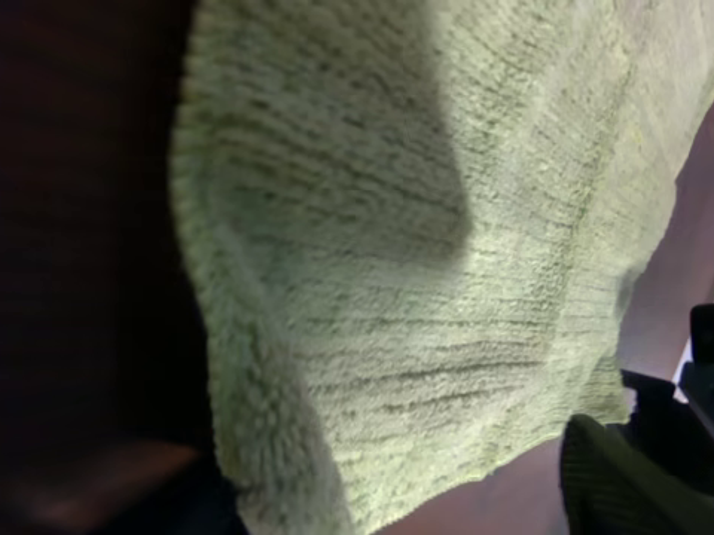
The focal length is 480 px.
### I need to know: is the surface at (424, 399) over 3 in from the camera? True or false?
True.

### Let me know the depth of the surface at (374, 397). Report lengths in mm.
112 mm.

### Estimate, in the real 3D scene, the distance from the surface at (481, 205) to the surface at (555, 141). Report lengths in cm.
4.3 cm.

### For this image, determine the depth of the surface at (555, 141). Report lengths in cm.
14.3 cm.

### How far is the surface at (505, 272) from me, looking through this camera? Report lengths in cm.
14.2 cm.

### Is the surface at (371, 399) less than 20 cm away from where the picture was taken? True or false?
True.

